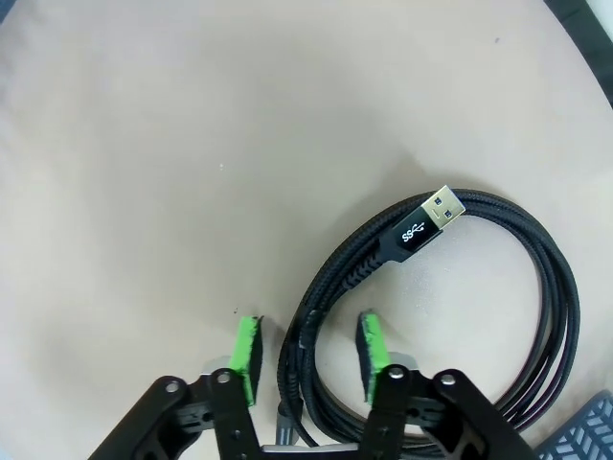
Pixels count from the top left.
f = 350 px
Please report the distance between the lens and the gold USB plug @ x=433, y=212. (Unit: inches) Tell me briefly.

Somewhere near 4.8 inches.

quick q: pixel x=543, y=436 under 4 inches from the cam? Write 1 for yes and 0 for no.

0

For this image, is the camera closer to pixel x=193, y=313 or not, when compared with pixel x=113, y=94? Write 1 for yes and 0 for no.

0

